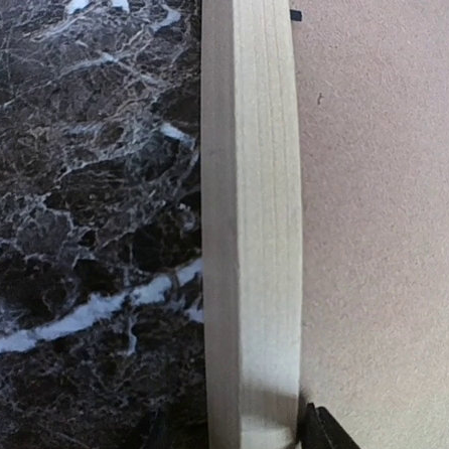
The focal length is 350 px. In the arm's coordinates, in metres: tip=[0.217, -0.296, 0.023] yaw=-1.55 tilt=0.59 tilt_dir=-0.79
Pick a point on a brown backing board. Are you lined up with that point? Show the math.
Brown backing board: pixel (430, 115)
Going straight down, the gripper lands at: (236, 425)
Error right in the picture ≈ 0.087 m
Error up in the picture ≈ 0.104 m
Picture right, in the arm's axes = (cos(yaw), sin(yaw)) = (cos(-1.55), sin(-1.55)) = (0.021, -1.000)
Picture up, in the arm's axes = (-sin(yaw), cos(yaw)) = (1.000, 0.021)
Move = error right × picture right + error up × picture up = 0.087 × (0.021, -1.000) + 0.104 × (1.000, 0.021) = (0.106, -0.085) m
Goal = tip + move = (0.217, -0.296) + (0.106, -0.085) = (0.323, -0.381) m
Distance to move = √(0.106² + (-0.085)²) = 0.136 m
Lined up (within 0.02 m)? 0.136 ≥ 0.02, so no
